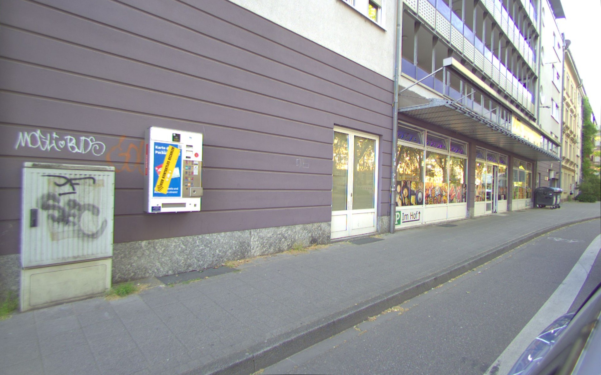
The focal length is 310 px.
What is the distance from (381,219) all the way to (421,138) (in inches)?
137

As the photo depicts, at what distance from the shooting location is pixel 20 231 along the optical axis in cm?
305

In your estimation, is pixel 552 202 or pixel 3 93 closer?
pixel 3 93

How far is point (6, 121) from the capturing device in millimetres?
3088

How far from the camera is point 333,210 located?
677 centimetres

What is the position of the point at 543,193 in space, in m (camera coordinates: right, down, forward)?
(16.49, 0.64, 20.74)

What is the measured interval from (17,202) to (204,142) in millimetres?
2176

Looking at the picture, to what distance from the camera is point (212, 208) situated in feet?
15.2

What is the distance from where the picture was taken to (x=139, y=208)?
3.95 m

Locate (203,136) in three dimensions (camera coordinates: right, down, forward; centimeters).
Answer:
(-136, -67, 452)

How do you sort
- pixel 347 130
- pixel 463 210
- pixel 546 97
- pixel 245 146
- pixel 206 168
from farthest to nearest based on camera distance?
pixel 546 97 > pixel 463 210 > pixel 347 130 > pixel 245 146 > pixel 206 168

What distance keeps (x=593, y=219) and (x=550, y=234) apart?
25.3ft

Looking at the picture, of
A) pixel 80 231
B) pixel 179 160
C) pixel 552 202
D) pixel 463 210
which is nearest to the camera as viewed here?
pixel 80 231

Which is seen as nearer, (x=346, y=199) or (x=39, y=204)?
(x=39, y=204)

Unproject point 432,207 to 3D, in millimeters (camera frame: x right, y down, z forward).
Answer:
(4496, 747, 10245)

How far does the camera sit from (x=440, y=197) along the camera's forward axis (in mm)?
10683

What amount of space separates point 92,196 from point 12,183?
722 mm

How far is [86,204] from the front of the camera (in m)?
3.28

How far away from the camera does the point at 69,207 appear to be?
3.17 meters

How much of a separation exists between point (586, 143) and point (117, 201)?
59473mm

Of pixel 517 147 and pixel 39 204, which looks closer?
pixel 39 204

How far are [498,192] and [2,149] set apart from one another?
717 inches

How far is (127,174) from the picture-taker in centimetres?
387
